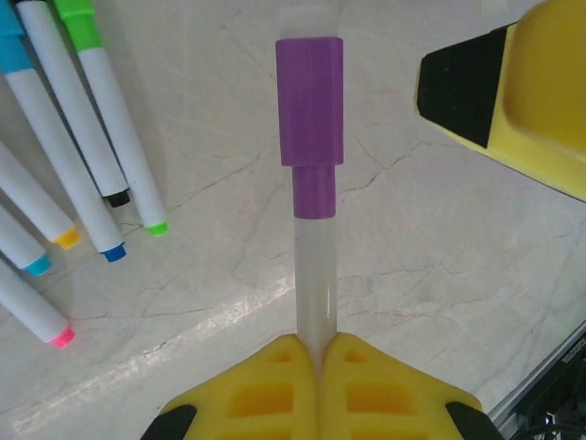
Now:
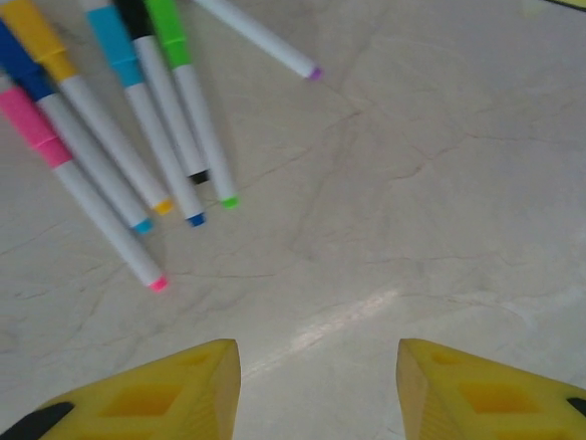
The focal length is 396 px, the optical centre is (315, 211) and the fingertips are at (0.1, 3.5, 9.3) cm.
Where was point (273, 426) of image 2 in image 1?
out of view
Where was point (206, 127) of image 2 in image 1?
[124, 133]
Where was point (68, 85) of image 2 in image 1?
out of view
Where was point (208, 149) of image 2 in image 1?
[126, 162]
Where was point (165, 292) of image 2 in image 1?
[72, 345]
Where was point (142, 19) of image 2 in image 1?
out of view
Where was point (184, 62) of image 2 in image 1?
[92, 45]
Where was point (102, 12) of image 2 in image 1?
out of view
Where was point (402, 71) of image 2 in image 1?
[362, 69]
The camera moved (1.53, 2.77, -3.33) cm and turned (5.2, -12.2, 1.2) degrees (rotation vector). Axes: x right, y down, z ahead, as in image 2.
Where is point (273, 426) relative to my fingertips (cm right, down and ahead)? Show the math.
In image 1: out of view, so can't triangulate
Depth ≈ 22.4 cm
Right of the camera = (x - centre x) × depth / focal length = (273 - 315) × 22.4 / 396 = -2.4 cm
Down from the camera = (y - centre y) × depth / focal length = (426 - 211) × 22.4 / 396 = 12.2 cm
From the fingertips = (right, down, depth) - fingertips = (-2.4, 12.2, 22.4) - (0.1, 3.5, 9.3) = (-2.5, 8.7, 13.1) cm
Between the fingers? no
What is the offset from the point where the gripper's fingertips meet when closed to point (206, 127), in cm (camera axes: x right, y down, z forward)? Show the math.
In image 1: (124, 133)
Lens distortion: small
Corrected for the turn = (124, 133) rotated by (-5.2, 12.2, -1.2) degrees = (220, 177)
Disparity in y = 177 - 127 = 50 px
Pixels from centre = 177 - 211 = -34 px
Depth = (focal length × move down - pixels from centre × move ahead) / disparity = (396 × 2.77 - (-34) × (-3.33)) / 50 = (1096.92 - 113.22) / 50 = 983.7 / 50 = 19.7 cm
Right of the camera = (x - centre x) × depth / focal length = (206 - 315) × 19.7 / 396 = -5.4 cm
Down from the camera = (y - centre y) × depth / focal length = (127 - 211) × 19.7 / 396 = -4.2 cm
From the fingertips = (right, down, depth) - fingertips = (-5.4, -4.2, 19.7) - (0.1, 3.5, 9.3) = (-5.5, -7.7, 10.4) cm
Between the fingers? no
